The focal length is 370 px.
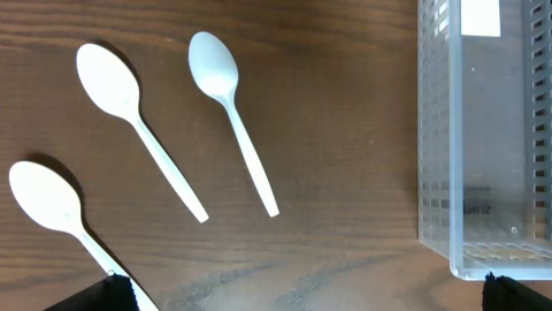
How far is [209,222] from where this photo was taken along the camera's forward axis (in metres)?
0.31

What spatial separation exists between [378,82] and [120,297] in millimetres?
286

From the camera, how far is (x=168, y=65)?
0.32 meters

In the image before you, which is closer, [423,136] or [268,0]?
[423,136]

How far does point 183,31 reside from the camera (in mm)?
326

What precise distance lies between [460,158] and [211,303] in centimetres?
22.3

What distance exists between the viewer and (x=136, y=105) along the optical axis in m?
0.32

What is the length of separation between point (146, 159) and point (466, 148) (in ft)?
0.91

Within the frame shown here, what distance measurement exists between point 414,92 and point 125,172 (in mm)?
257

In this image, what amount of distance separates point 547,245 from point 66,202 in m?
0.40

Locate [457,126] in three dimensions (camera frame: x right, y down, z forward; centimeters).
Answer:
(12.0, -2.0, 23.9)

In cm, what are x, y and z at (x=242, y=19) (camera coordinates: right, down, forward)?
(-2.9, -11.8, 32.9)

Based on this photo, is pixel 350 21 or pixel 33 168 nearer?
pixel 33 168

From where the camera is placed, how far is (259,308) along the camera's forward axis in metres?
0.31

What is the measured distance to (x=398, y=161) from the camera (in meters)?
0.32

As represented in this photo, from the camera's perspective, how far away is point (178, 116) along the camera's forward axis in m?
0.32

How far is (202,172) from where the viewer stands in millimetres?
317

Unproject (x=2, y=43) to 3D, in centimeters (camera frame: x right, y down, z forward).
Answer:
(-22.1, -9.1, 32.2)

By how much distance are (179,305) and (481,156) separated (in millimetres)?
290

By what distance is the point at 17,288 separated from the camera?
306mm
